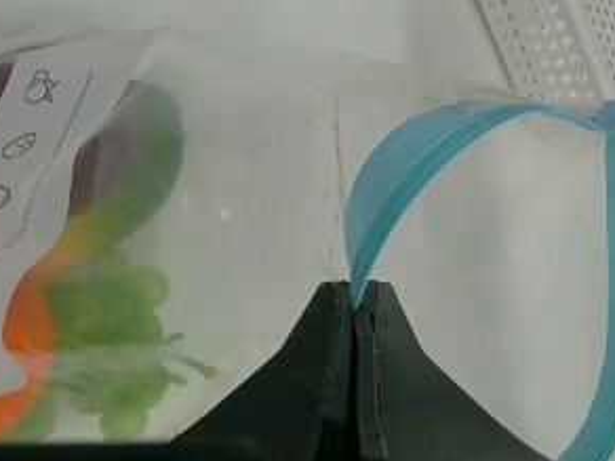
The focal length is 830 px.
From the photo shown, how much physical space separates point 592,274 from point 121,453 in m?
0.594

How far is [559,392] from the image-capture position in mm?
553

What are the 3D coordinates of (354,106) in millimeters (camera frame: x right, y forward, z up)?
(26, 453, 69)

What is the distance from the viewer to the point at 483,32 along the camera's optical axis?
0.540 metres

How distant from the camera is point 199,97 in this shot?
0.407 meters

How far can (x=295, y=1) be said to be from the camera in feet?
1.468

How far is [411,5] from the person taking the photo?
0.501 meters

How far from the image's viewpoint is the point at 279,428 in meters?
0.085

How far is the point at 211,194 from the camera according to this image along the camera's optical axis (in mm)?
397

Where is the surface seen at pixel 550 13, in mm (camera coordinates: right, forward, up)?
(145, 480, 130)

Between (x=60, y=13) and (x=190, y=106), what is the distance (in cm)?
7.3

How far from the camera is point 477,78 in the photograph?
53.1 cm

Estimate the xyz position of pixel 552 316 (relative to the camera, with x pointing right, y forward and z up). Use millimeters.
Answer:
(168, 558, -59)

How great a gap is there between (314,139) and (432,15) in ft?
0.435

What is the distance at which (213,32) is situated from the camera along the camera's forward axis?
0.414m

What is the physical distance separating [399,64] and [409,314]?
0.489 feet
